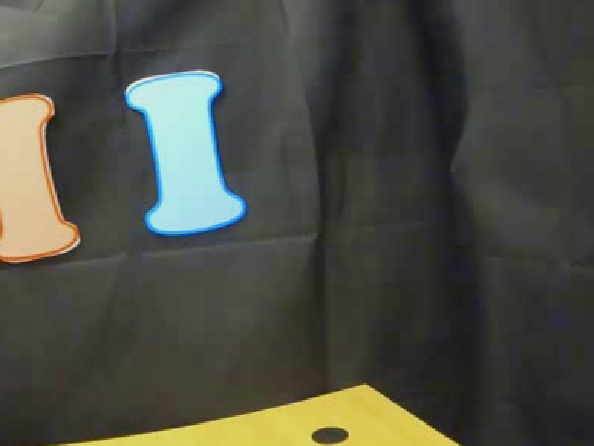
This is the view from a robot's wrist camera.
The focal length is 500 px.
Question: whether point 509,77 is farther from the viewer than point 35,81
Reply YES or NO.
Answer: YES

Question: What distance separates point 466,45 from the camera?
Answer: 96.0 cm or so.

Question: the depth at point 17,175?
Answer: The camera is 72.1 cm from point 17,175.

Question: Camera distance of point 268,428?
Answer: It's 70.8 cm away.

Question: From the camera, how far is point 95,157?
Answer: Somewhere near 76.7 cm.

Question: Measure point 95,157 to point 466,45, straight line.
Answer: I get 77.0 cm.

